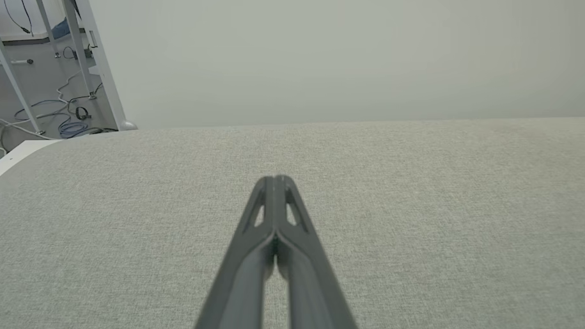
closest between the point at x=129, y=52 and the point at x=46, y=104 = The point at x=129, y=52.
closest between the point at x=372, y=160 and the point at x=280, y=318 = The point at x=280, y=318.
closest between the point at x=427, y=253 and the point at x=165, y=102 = The point at x=427, y=253.
